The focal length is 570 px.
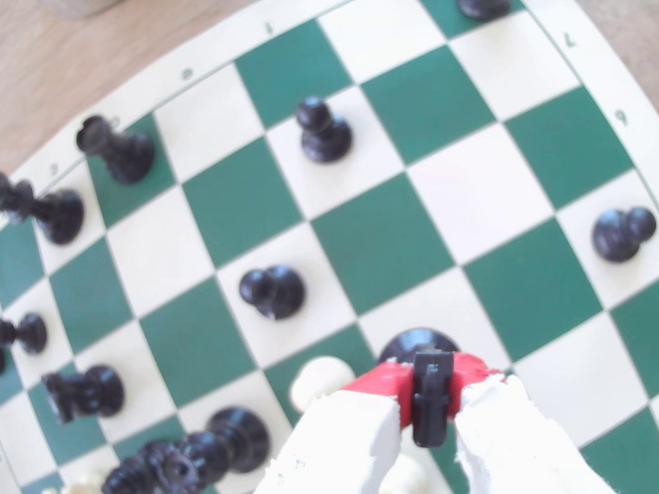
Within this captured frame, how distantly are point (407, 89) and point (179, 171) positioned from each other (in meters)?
0.089

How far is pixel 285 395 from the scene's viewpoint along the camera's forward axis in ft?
0.600

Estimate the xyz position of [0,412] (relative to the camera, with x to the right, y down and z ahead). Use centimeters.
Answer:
(-16.0, 7.6, 20.5)

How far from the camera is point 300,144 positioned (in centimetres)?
19.2

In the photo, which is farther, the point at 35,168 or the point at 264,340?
the point at 35,168

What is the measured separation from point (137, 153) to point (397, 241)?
4.04 inches

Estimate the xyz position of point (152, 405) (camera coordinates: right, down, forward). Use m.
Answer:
(-0.067, 0.058, 0.191)

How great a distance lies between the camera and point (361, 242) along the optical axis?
18.7 centimetres

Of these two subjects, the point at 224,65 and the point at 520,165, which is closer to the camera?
the point at 520,165

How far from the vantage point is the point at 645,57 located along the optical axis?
18.0cm

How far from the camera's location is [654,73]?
17.8 centimetres

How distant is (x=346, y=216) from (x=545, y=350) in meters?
0.080

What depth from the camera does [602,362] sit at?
166mm

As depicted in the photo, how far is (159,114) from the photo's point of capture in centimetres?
21.1

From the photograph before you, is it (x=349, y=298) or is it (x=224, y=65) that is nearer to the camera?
(x=349, y=298)

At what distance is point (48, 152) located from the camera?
0.722 ft

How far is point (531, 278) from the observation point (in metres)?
0.175

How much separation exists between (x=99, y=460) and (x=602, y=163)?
0.728ft

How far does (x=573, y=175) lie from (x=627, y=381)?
0.074 metres

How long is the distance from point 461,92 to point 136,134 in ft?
0.402

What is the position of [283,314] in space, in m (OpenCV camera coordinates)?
(-0.015, 0.022, 0.183)
